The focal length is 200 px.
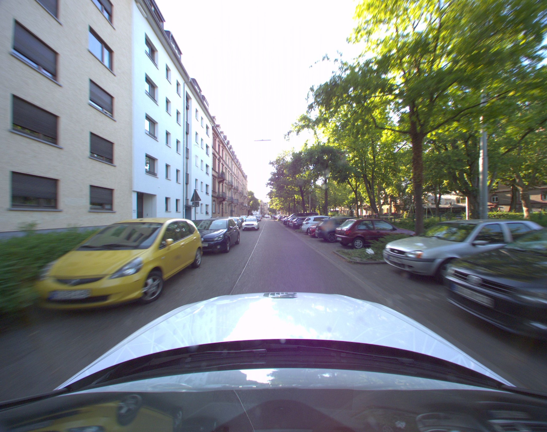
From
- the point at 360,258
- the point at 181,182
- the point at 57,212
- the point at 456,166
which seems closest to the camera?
the point at 360,258

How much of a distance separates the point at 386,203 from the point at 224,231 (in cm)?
6858

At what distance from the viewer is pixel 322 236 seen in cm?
1189

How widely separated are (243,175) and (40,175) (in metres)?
66.2

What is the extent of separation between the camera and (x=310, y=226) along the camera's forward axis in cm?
1509

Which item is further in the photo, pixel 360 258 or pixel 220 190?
pixel 220 190

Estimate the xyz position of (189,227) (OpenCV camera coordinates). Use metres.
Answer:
(-2.56, 0.36, 5.95)

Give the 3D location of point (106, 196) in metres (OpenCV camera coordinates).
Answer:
(-9.78, -1.03, 11.70)

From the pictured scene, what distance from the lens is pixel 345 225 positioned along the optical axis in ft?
32.4

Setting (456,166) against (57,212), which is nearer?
(57,212)

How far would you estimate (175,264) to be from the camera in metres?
4.66

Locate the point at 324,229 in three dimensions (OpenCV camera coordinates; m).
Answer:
(2.77, 0.84, 11.92)

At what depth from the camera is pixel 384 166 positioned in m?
20.5

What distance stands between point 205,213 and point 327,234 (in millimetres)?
22231

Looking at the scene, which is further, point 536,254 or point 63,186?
point 63,186

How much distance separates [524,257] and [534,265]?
296mm

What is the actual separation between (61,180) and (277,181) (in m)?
26.8

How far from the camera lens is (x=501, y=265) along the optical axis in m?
2.69

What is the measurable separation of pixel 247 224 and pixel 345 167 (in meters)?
11.3

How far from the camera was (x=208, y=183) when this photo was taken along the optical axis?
102 ft

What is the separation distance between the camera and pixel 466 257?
3231mm

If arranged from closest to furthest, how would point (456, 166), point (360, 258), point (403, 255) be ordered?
point (403, 255) → point (360, 258) → point (456, 166)

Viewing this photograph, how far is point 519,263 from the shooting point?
8.43 ft
